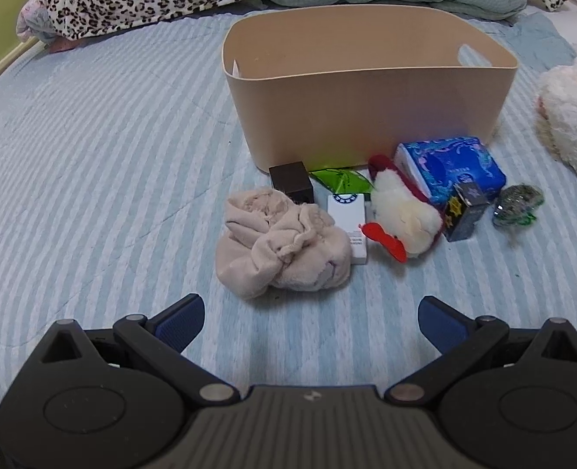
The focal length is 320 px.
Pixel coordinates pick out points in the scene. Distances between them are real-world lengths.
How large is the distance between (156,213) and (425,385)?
0.300 m

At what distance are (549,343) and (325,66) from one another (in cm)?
43.2

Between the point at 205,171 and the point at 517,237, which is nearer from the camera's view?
the point at 517,237

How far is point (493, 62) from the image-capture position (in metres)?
0.279

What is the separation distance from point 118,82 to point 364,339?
0.560 meters

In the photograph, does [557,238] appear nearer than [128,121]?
Yes

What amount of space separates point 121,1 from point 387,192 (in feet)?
2.678

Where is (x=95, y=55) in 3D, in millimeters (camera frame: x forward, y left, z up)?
(595, 479, 419)

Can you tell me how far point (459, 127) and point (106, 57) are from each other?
72.0 centimetres

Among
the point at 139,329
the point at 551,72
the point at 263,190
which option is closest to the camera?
the point at 139,329

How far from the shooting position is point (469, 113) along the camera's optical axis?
266 mm

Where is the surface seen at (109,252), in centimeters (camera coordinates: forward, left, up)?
(28.5, 17.6, -1.9)

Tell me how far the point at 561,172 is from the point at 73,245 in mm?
576

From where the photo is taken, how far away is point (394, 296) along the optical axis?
244 mm

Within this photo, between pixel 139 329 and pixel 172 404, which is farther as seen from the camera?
pixel 139 329

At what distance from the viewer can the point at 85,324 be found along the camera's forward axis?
244mm

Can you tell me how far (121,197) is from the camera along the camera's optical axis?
323mm

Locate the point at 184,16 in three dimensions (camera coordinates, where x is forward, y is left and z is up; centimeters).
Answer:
(63.3, 26.6, 52.5)

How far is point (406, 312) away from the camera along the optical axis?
9.31 inches

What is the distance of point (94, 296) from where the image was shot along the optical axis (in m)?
0.259

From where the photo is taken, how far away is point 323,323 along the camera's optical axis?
0.238 metres

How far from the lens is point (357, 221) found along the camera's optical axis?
0.264 m

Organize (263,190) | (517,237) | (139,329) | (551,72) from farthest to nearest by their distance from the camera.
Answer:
(551,72), (517,237), (263,190), (139,329)
